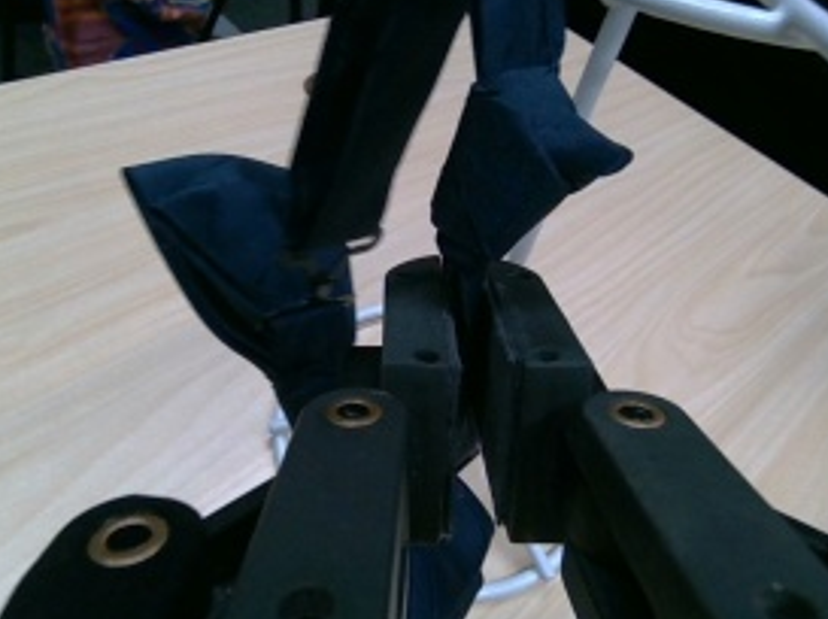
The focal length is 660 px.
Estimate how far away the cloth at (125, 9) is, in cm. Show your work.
Physical size ≈ 22.2 cm
Endpoints: (47, 9), (216, 9)
Size in the image = 216 - 47 = 169 px
Distance from the camera = focal length · physical size / size in the image = 660 · 22.2 / 169 = 86.7 cm
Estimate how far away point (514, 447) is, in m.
0.086
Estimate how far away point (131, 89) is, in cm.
38.9
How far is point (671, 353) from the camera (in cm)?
33.7
